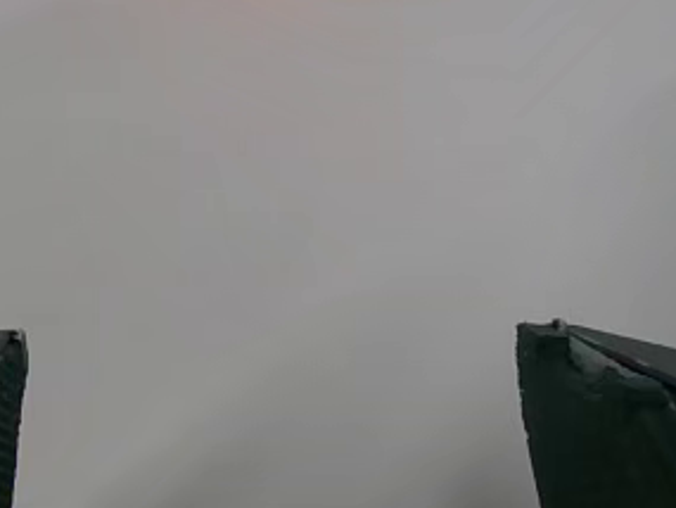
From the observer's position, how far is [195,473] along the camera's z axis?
155mm

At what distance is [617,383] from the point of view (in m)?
0.083

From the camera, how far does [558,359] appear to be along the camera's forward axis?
97mm

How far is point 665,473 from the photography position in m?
0.075

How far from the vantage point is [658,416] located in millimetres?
78

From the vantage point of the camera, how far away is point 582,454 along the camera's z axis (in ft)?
0.290

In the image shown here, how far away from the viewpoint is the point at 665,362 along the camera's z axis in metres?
0.084

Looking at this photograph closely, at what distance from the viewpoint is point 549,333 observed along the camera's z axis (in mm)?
103

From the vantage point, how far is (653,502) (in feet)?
0.249
